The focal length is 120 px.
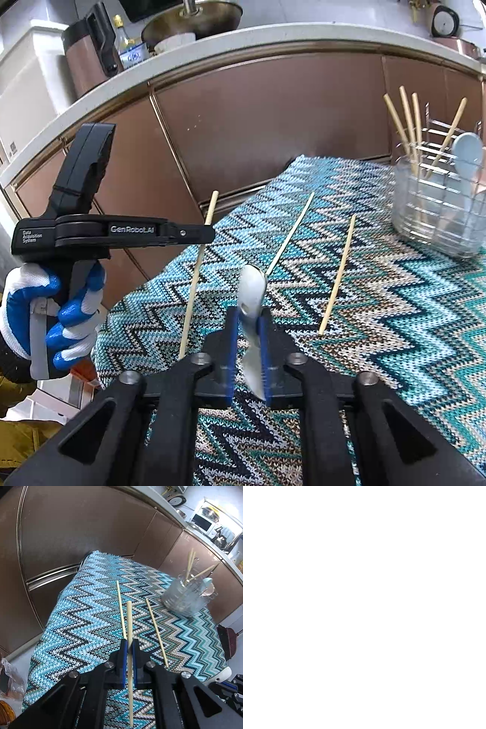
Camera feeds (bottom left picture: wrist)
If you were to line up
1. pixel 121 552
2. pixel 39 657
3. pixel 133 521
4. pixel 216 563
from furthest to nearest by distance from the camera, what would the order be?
pixel 216 563
pixel 121 552
pixel 133 521
pixel 39 657

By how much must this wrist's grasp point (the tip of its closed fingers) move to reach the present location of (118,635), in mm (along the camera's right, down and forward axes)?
(-16, 17, 100)

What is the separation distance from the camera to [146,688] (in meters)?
0.065

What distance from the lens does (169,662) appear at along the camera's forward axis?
0.220 meters

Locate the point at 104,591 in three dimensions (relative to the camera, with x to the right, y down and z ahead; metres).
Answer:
(-0.044, -0.042, 0.293)

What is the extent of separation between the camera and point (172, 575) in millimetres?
1079

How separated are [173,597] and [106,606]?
18.9 cm

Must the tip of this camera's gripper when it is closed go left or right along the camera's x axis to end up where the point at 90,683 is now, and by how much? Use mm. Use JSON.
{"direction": "left", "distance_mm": 30}

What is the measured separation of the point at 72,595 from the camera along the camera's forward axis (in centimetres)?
24.8

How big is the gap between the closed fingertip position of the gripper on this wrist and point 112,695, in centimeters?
11.0

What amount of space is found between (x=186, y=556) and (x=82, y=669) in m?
1.158

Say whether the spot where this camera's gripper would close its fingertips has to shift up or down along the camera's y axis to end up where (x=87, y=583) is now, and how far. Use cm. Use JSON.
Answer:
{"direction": "up", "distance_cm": 10.1}

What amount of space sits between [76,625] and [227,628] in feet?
3.277

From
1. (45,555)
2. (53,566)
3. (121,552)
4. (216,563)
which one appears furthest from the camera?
(216,563)

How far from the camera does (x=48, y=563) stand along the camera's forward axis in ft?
0.968

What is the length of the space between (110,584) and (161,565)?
3.268 feet

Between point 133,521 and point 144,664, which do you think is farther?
point 133,521

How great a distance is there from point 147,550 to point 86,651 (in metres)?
0.722

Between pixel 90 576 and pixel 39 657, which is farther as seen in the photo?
pixel 90 576

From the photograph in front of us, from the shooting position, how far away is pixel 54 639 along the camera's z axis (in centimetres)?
17.5

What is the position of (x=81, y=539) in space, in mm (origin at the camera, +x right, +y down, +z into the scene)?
(-136, -229, 320)

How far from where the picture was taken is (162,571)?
1132 mm

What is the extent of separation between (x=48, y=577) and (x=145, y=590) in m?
0.328

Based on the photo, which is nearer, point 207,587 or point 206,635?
point 207,587

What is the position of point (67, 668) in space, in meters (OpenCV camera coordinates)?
(-0.091, 0.100, 0.155)

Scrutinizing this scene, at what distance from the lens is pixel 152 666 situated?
0.075 m

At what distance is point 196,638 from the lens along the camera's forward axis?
0.298 metres
